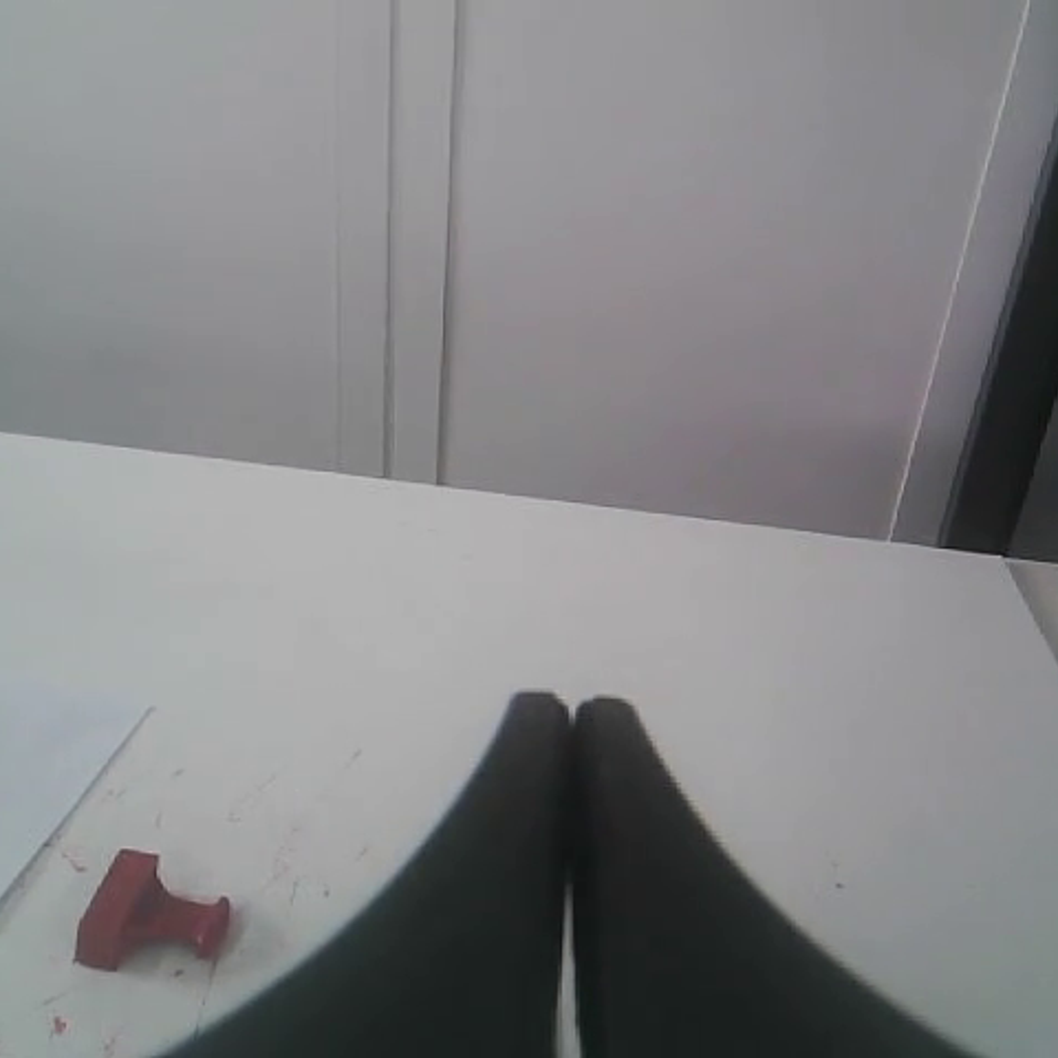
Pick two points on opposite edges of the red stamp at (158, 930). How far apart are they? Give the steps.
Real size: about 5.3 cm
Endpoints: (93, 895), (209, 958)
Size in the image = sqrt((209 - 93)^2 + (958 - 895)^2) = 132 px
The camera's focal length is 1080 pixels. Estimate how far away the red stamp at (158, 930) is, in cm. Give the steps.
Distance from the camera = focal length * real size / size in the image = 1080 * 5.3 / 132 = 43.4 cm
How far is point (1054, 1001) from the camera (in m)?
0.461
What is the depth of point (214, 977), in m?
0.441
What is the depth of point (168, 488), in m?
0.809
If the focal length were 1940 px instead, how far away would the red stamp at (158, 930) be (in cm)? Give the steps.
Distance from the camera = focal length * real size / size in the image = 1940 * 5.3 / 132 = 77.9 cm
